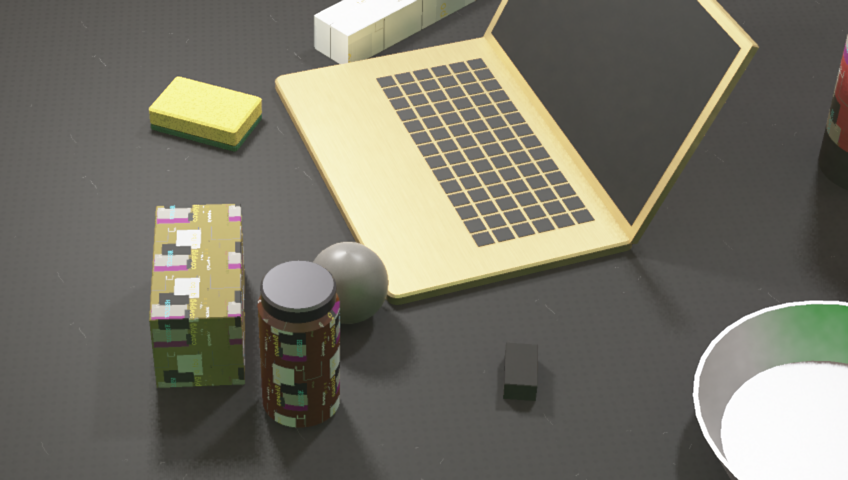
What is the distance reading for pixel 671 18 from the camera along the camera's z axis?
1.399 m

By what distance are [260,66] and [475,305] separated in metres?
0.397

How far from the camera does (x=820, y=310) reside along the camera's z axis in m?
1.308

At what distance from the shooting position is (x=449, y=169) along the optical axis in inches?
58.08

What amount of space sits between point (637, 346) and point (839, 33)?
536 mm

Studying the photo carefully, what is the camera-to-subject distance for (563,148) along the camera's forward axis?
4.940ft

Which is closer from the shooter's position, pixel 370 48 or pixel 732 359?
pixel 732 359

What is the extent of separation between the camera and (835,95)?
1.466m

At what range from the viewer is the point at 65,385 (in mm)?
1275

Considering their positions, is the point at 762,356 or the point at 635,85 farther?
the point at 635,85

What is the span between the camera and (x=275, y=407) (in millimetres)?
1235

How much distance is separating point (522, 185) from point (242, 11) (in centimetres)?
40.3

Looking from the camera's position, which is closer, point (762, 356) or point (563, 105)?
point (762, 356)

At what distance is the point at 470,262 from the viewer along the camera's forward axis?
1.381 meters

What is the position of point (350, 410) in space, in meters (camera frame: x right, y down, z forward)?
(-0.057, 0.133, 1.264)

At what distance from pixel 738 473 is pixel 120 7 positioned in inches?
32.74

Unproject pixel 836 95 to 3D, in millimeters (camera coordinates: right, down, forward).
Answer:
(372, -130, 1464)
